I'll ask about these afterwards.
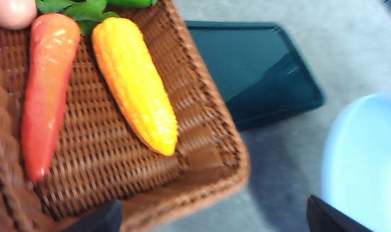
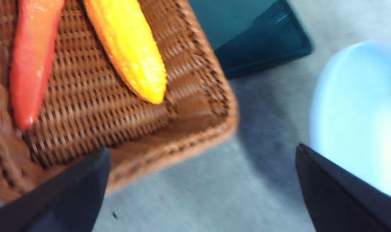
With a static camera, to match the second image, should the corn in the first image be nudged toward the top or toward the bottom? Toward the top.
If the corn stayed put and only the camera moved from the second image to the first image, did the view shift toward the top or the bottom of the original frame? The top.
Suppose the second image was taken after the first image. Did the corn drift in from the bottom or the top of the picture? The bottom.
